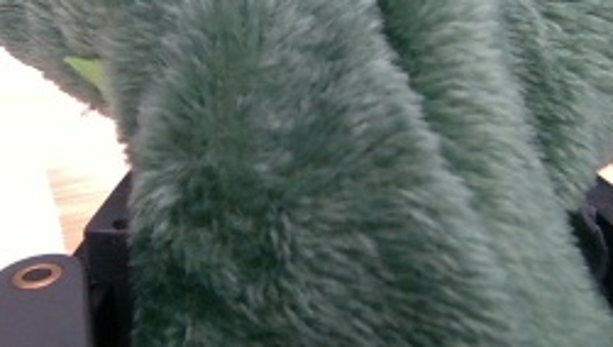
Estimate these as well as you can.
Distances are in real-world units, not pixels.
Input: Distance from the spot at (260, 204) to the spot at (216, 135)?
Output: Around 0.010 m.
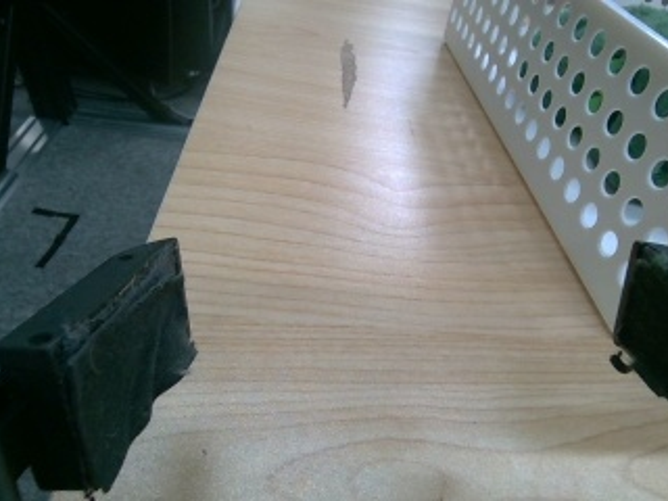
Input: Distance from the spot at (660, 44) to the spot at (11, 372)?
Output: Around 0.177 m.
